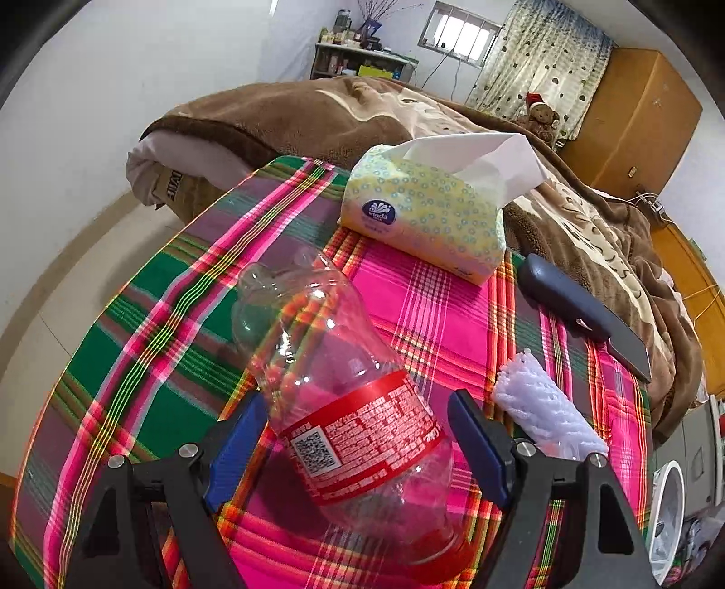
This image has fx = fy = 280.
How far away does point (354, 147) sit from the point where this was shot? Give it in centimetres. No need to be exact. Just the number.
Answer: 35
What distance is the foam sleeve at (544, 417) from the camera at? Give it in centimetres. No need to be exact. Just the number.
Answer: 14
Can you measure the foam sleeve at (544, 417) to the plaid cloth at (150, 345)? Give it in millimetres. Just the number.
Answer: 241
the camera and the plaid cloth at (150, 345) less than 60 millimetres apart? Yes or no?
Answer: no
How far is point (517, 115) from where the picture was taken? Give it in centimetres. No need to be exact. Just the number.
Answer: 156
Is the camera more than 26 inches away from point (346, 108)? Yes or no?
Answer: no
